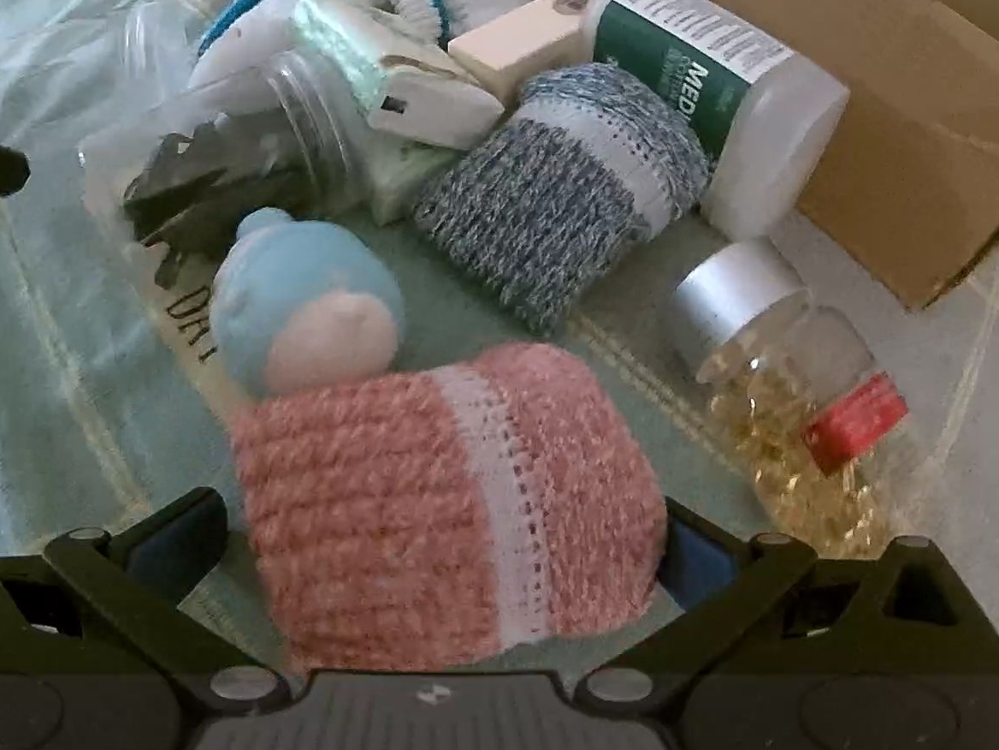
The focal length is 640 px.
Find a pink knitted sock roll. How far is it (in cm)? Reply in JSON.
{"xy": [447, 509], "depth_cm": 11.3}
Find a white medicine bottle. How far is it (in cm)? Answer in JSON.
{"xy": [712, 81], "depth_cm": 15.9}
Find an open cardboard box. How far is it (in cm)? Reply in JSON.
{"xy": [883, 47], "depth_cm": 13.8}
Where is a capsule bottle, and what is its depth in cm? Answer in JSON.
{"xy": [789, 381], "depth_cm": 12.8}
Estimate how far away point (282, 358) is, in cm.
13.1
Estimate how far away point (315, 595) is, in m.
0.110
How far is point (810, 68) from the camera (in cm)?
15.3
